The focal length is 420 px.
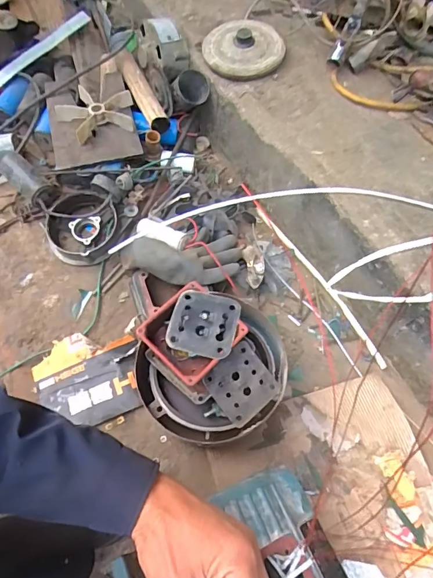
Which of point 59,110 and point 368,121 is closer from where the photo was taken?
point 368,121

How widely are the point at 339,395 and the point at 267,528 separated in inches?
10.88

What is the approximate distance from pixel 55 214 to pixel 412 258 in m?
0.571

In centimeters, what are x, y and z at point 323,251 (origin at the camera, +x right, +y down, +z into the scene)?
(17.0, -6.0, 66.9)

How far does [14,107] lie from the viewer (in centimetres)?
87.7

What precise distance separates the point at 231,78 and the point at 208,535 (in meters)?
0.702

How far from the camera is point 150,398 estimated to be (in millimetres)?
554

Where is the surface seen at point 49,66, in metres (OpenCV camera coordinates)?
(-0.377, -0.500, 0.947)

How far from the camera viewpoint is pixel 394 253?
54.3 cm

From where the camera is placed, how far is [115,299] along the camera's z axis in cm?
70.1

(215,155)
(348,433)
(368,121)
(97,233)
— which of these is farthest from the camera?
(215,155)

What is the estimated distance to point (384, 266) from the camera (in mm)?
556

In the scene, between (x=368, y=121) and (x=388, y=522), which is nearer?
(x=388, y=522)

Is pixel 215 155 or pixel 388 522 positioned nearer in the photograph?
pixel 388 522

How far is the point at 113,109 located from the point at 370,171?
0.481 metres

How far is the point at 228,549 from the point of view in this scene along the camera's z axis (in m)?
0.292

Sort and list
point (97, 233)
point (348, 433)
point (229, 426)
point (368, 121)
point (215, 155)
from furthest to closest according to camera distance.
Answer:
point (215, 155), point (97, 233), point (368, 121), point (348, 433), point (229, 426)

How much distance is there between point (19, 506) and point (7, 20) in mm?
973

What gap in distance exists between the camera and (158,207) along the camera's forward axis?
775 millimetres

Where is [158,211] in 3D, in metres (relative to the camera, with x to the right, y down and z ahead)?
(-0.107, -0.142, 0.772)

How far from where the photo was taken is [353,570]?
1.674 ft

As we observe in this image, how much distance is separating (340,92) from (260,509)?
0.637m

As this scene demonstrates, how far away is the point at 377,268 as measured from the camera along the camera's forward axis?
57.0 cm
